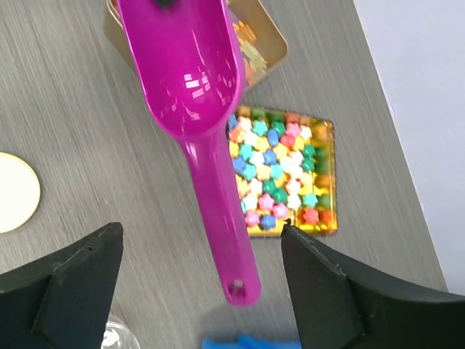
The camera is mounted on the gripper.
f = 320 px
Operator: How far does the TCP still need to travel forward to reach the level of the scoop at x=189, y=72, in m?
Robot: 0.085 m in the pointing direction.
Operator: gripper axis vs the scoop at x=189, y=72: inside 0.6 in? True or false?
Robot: False.
